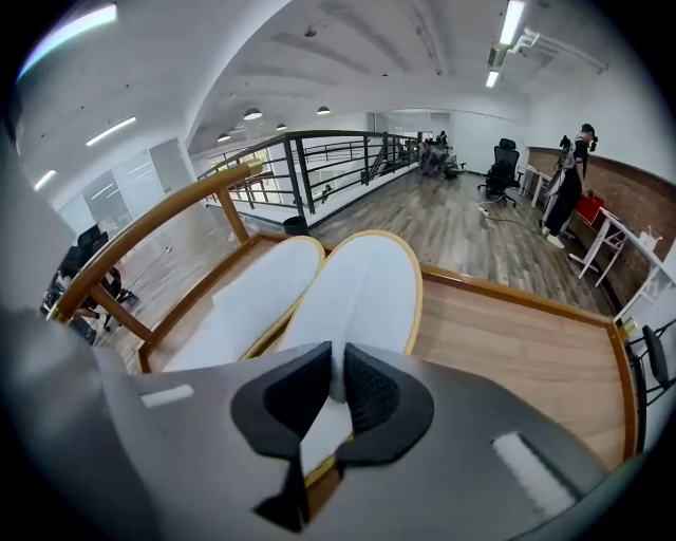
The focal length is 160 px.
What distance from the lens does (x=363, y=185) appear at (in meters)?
2.712

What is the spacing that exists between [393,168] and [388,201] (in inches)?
75.83

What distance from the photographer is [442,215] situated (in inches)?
69.25

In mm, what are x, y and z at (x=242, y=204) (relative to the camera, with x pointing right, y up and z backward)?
(-1818, 1089, -2633)

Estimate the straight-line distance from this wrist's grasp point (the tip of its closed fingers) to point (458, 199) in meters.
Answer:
3.094

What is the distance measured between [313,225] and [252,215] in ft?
3.652

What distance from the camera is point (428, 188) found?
8.705ft

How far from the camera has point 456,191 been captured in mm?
2492

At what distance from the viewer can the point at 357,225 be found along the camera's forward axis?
1.728 meters

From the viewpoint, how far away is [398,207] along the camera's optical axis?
202.4cm

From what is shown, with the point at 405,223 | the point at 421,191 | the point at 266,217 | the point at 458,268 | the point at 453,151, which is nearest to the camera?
the point at 458,268

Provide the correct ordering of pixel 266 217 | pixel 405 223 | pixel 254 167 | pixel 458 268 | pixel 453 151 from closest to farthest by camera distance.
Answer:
pixel 254 167, pixel 458 268, pixel 405 223, pixel 266 217, pixel 453 151

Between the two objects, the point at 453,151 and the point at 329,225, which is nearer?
the point at 329,225

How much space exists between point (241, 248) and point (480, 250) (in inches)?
68.04

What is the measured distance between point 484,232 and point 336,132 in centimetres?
213.3

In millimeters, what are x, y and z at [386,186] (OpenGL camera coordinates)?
(925, 1495, -2899)

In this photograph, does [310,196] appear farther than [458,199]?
No

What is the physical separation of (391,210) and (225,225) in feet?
8.378

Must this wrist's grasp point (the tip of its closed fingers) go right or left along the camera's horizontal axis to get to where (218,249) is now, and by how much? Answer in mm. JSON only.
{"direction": "left", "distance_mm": 1468}

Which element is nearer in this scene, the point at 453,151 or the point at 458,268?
the point at 458,268

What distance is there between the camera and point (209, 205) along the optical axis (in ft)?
12.492

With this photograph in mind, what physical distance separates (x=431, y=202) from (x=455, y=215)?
0.482m

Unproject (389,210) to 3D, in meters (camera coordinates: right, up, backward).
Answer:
(0.652, 0.670, -1.966)

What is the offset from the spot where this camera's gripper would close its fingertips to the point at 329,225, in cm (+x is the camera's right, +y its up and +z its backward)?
(-10.9, 47.8, -170.0)

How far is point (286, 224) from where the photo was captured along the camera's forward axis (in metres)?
1.422

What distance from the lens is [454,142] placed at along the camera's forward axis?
3.792 m
